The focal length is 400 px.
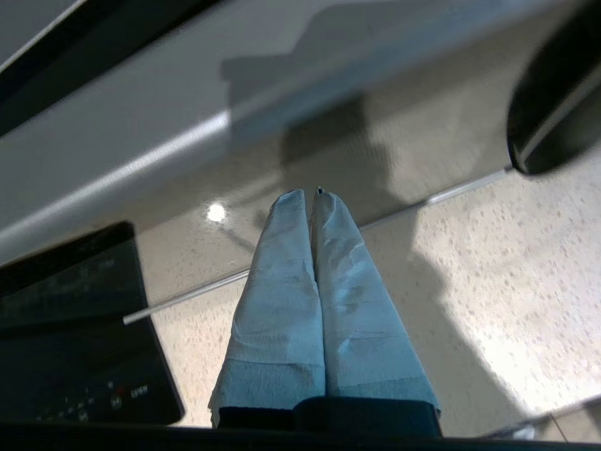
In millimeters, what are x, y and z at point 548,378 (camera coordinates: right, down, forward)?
(188, 116, 319)

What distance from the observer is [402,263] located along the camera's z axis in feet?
1.156

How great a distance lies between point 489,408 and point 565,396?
53 mm

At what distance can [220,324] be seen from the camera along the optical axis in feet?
1.267

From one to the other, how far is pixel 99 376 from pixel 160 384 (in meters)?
0.077

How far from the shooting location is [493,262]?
335 millimetres

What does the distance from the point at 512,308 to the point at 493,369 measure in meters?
0.051

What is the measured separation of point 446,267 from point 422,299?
0.033 m

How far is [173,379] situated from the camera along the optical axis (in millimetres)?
394

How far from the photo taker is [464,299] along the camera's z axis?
1.109 ft

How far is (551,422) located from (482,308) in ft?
0.312

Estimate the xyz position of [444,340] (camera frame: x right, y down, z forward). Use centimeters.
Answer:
(11.7, 9.4, 33.9)

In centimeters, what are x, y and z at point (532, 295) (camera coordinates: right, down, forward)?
(17.9, 5.5, 32.6)

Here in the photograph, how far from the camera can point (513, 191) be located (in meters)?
0.336

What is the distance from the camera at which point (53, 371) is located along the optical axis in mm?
430

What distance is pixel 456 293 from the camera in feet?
1.115

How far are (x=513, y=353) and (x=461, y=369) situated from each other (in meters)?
0.041

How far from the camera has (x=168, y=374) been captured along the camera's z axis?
393mm
